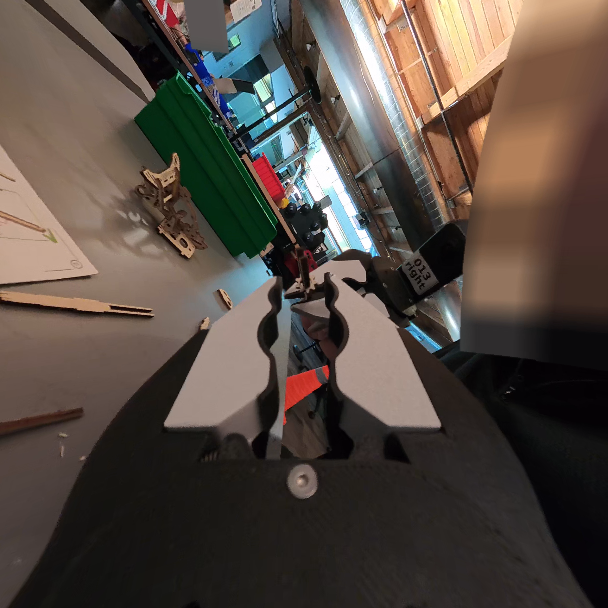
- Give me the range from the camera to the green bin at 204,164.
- About 43.4 centimetres.
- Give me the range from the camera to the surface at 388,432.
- About 6.2 centimetres.
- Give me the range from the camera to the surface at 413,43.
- About 339.9 centimetres.
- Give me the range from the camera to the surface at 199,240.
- About 33.0 centimetres.
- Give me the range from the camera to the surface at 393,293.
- About 25.2 centimetres.
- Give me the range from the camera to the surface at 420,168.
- About 356.5 centimetres.
